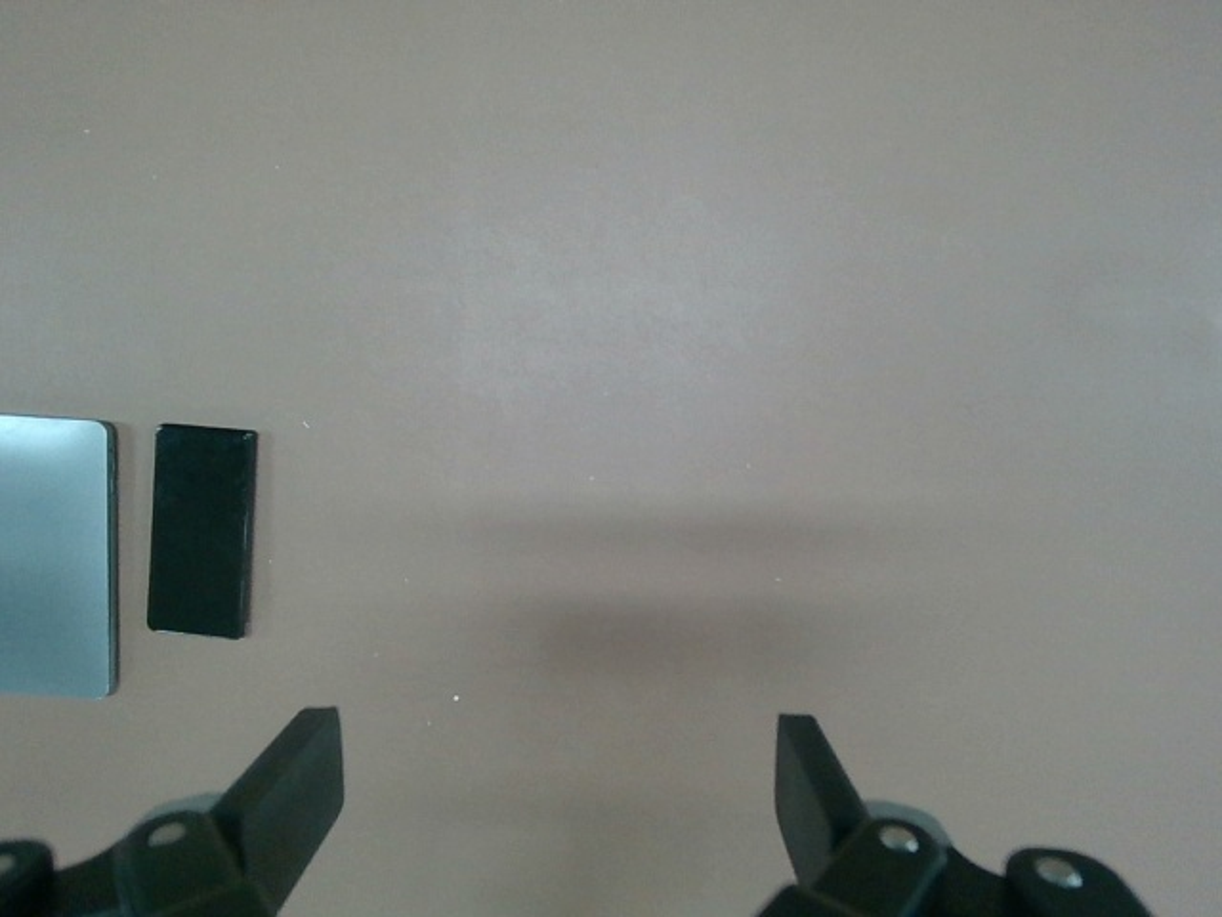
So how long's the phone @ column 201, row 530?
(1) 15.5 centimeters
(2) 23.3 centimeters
1
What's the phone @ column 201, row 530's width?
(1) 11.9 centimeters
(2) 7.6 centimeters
2
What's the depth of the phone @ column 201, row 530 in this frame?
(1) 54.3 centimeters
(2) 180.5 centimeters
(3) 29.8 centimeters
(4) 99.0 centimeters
1
